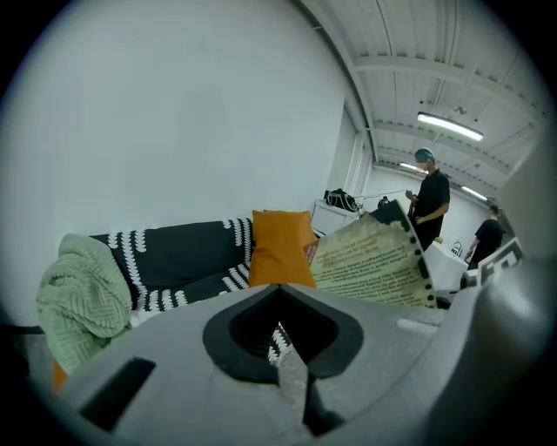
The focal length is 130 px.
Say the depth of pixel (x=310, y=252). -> Somewhere near 22.2 cm.
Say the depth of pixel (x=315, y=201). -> Somewhere near 162.5 cm.
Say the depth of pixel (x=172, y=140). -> Somewhere near 45.0 cm.
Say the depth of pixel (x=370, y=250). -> Somewhere near 15.2 cm.
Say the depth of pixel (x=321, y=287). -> Somewhere near 20.4 cm.
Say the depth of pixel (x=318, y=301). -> Somewhere near 7.6 cm.
